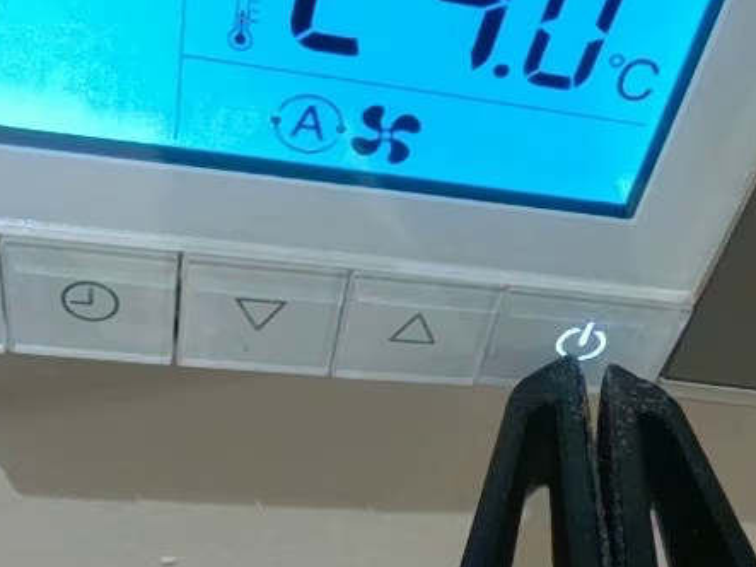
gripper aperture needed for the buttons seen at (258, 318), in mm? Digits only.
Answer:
16
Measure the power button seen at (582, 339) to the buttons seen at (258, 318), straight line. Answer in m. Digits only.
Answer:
0.035
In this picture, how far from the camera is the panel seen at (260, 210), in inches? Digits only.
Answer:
4.2
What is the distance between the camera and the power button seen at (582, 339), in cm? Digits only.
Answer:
12.2
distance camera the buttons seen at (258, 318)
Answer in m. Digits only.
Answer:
0.115
